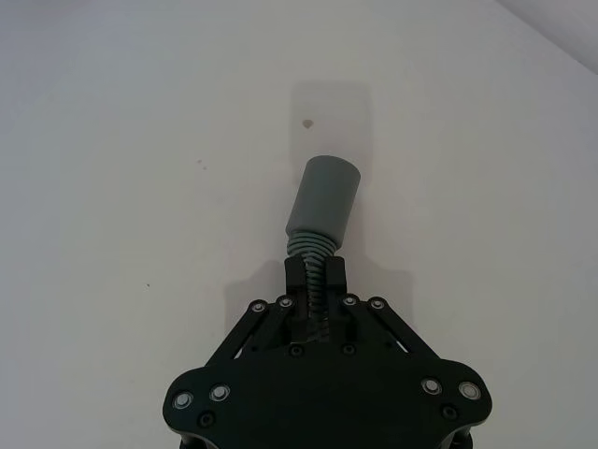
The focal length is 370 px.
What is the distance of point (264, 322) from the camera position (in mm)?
147

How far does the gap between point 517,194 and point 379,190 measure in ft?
0.254

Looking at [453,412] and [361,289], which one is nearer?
[453,412]

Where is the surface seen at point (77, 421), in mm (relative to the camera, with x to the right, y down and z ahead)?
(-107, 94, 173)

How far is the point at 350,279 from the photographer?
0.189m

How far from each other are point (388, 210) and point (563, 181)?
103 millimetres

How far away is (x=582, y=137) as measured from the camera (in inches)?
8.41

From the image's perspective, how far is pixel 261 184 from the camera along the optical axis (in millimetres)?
202

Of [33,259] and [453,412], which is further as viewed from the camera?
[33,259]

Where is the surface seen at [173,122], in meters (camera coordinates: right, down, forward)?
(-0.074, -0.059, 0.212)

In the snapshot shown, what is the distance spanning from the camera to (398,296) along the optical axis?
7.42 inches

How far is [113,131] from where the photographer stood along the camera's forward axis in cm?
21.0

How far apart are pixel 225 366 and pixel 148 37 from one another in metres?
0.210

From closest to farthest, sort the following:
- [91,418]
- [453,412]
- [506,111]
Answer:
[453,412]
[91,418]
[506,111]

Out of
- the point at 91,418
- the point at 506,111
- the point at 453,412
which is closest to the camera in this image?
the point at 453,412

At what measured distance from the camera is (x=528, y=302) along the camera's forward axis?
18.8 cm

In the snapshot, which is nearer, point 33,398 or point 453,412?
point 453,412

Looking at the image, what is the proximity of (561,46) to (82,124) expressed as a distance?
0.300m

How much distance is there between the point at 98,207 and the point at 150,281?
0.051m

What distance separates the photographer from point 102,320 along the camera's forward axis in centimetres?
18.4

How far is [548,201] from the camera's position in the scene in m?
0.203

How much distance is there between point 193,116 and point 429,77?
0.144m

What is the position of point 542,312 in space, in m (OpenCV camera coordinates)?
(0.124, 0.045, 0.186)
